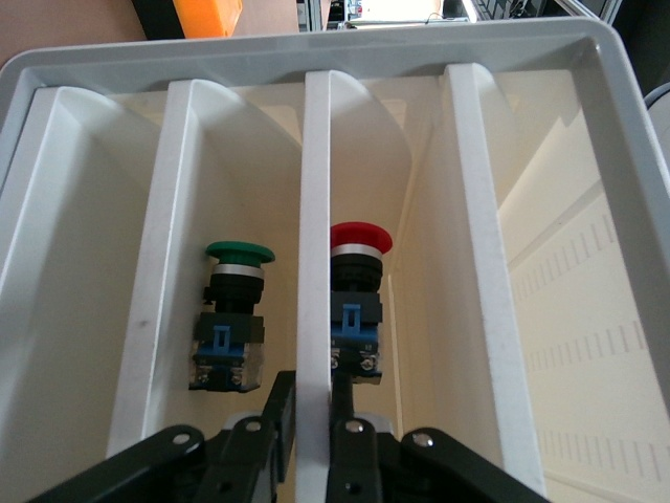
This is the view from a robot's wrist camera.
which is deeper the red-capped button at (356,271) or the spot at (378,450) -> the red-capped button at (356,271)
camera to the spot at (361,416) longer than camera to the green-capped button at (231,304)? Yes or no? -> no
The spot at (340,488) or the spot at (600,443), farther from camera? -> the spot at (600,443)
